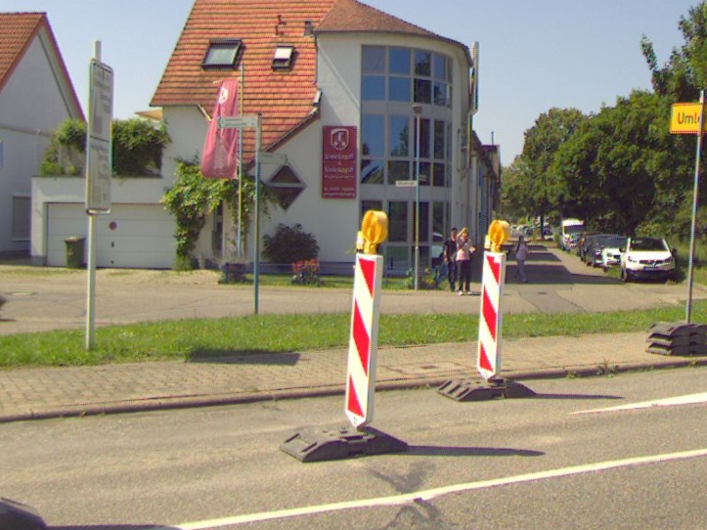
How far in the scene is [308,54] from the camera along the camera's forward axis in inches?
1362

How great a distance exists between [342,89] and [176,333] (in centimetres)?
2302

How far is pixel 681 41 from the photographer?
102ft

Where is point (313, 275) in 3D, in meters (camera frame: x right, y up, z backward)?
(-1.19, -0.28, -28.57)

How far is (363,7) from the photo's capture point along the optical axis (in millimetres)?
34805

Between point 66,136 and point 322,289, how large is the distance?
48.6 ft

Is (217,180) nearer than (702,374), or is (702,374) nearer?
(702,374)

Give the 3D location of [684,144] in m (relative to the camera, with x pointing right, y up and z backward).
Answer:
(10.35, 3.63, -29.58)

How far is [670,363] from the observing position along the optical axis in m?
10.5

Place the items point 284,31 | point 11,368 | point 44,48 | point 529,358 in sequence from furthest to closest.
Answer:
1. point 44,48
2. point 284,31
3. point 529,358
4. point 11,368

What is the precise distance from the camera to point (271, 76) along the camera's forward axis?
111ft

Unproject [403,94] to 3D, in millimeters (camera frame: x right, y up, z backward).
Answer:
(1740, 5741, -33359)

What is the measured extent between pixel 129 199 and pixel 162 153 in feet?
6.96

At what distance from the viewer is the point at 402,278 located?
28137 mm

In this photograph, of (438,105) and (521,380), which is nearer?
(521,380)

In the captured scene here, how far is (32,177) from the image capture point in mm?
34981

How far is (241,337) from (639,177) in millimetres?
29642

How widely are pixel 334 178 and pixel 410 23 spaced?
19.3 ft

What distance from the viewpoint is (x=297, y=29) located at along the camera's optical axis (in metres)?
35.7

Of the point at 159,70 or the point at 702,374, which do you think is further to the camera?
the point at 159,70

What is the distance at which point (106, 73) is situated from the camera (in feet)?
35.7

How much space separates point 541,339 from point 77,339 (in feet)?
17.6

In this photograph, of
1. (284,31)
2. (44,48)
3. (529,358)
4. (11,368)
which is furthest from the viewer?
(44,48)
